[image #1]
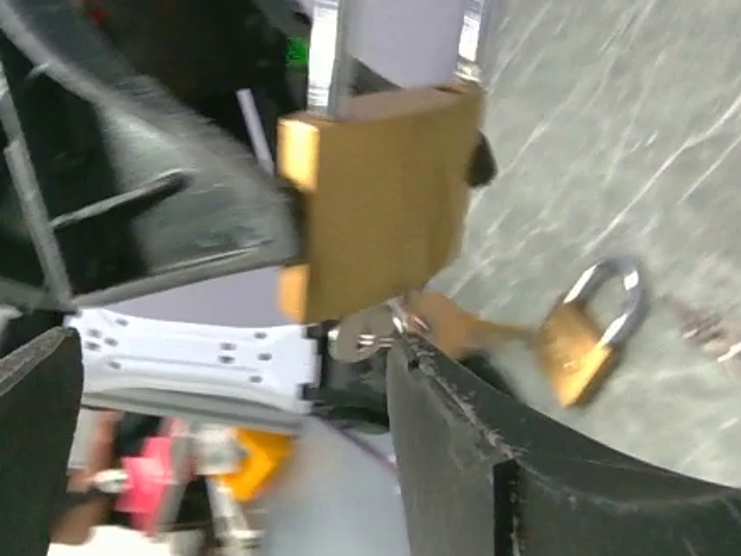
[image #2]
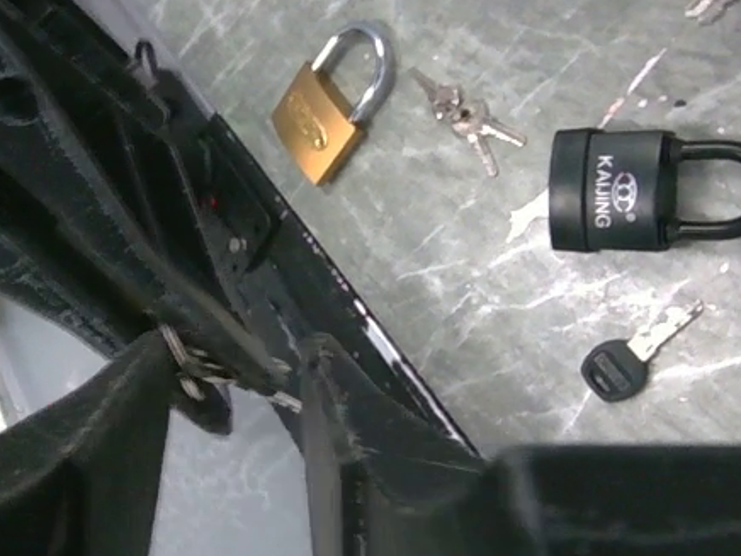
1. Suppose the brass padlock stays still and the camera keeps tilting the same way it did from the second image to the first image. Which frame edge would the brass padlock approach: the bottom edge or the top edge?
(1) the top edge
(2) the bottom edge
(2)
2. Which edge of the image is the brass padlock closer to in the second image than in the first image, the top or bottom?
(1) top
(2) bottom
(1)
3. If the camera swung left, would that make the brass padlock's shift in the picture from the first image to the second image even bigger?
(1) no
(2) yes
(1)
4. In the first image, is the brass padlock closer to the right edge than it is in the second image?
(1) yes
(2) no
(1)
